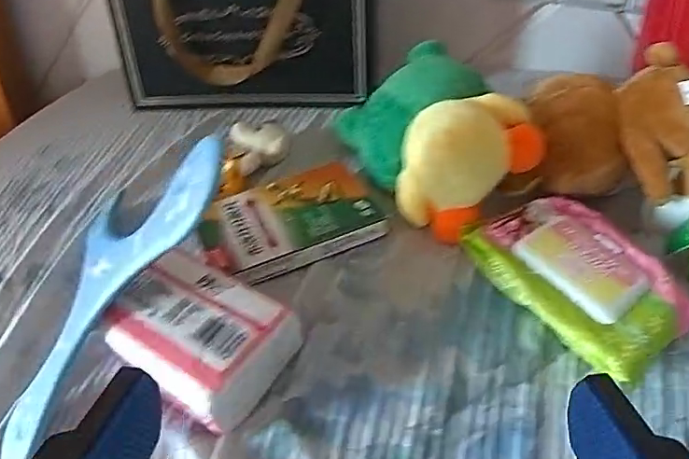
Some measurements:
If the plush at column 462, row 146 were pushed directly away from the centre of the photo, which way would it move in the image, right or left? Right
Which side of the image centre is crowded by the plush, left or right? Right
Pulling the black gift bag at column 233, row 16 to centre it in the picture: is the leading edge its right or left side? Right
